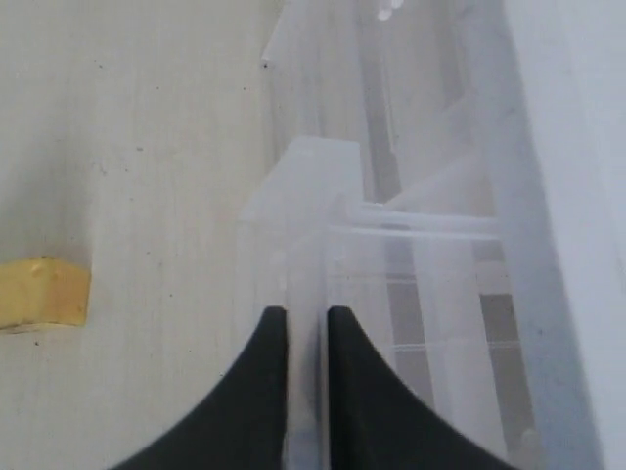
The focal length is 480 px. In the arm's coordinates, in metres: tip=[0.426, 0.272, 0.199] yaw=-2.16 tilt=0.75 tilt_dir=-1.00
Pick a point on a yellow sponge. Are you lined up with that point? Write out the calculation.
Yellow sponge: at (44, 291)
Going straight down, the gripper lands at: (189, 359)
Error right in the picture ~ -0.082 m
Error up in the picture ~ 0.031 m
Picture right, in the arm's axes = (cos(yaw), sin(yaw)) = (cos(-2.16), sin(-2.16)) = (-0.556, -0.831)
Picture up, in the arm's axes = (-sin(yaw), cos(yaw)) = (0.831, -0.556)
Move = error right * picture right + error up * picture up = -0.082 * (-0.556, -0.831) + 0.031 * (0.831, -0.556) = (0.071, 0.051) m
Goal = tip + move = (0.426, 0.272) + (0.071, 0.051) = (0.497, 0.323) m
Distance to move = sqrt(0.071**2 + 0.051**2) = 0.087 m
Lined up (within 0.02 m)? 0.087 >= 0.02, so no
